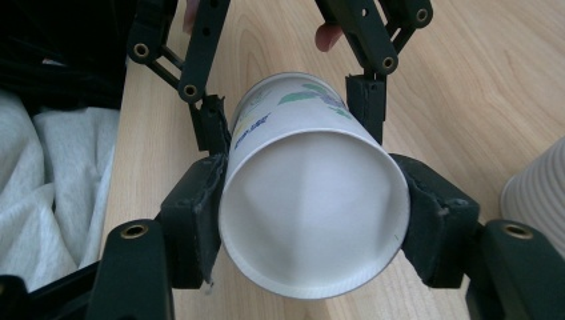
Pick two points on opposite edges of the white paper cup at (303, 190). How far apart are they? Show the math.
Physical size ≈ 4.7 cm
Edge pixels: (228, 254), (369, 135)
Size in pixels = √((369 - 228)² + (254 - 135)²) = 185 px
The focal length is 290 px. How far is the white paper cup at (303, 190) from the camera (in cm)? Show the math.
Distance = focal length × physical size / size in pixels = 290 × 4.7 / 185 = 7.4 cm
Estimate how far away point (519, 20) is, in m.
0.278
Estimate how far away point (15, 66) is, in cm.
21.6
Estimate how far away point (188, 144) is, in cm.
23.6
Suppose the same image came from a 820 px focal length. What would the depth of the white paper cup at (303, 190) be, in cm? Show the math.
Distance = focal length × physical size / size in pixels = 820 × 4.7 / 185 = 20.8 cm
